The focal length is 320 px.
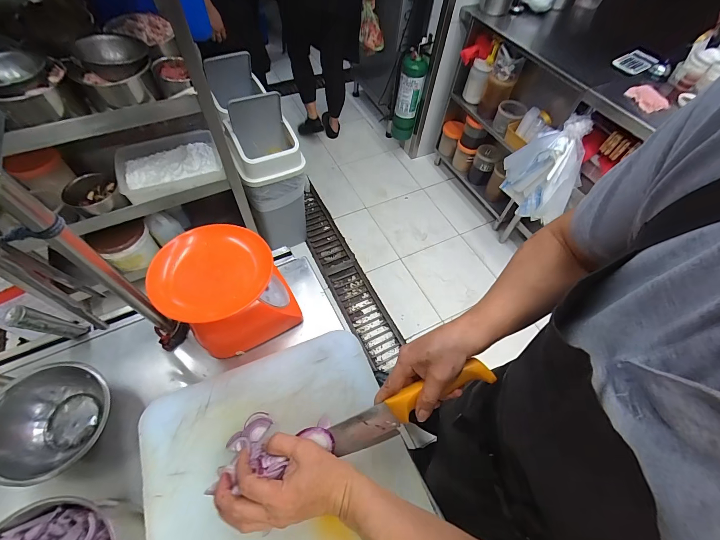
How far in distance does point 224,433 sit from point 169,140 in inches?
44.69

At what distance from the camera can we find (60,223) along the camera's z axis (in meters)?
0.332

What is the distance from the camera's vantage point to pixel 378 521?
324 millimetres

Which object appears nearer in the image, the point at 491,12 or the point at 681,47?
the point at 681,47

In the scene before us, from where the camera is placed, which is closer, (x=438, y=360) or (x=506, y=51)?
(x=438, y=360)

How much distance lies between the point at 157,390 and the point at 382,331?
1039mm

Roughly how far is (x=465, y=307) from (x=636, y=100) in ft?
3.389

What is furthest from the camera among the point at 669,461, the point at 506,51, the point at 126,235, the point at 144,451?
the point at 506,51

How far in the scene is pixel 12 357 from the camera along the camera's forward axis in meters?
0.506

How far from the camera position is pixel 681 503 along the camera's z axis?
155 mm

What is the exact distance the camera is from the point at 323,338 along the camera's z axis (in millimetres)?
541

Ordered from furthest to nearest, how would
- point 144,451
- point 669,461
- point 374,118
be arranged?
point 374,118 → point 144,451 → point 669,461

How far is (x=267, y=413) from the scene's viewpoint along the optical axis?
1.547ft

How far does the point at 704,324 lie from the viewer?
0.568 feet

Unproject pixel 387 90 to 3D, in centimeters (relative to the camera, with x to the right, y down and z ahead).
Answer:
(19.1, -123.4, 216.8)

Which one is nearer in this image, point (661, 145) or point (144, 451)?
point (661, 145)

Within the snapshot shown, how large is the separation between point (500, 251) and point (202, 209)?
1.599m

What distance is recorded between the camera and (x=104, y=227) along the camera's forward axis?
3.528ft

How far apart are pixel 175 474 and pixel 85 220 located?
99.0 centimetres

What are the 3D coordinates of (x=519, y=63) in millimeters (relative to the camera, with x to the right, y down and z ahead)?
(759, -986, 1505)

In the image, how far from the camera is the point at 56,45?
2.611 ft

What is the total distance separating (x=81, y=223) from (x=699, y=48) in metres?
2.255

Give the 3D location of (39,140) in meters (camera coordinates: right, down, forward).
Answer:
(-0.822, -0.332, 0.808)
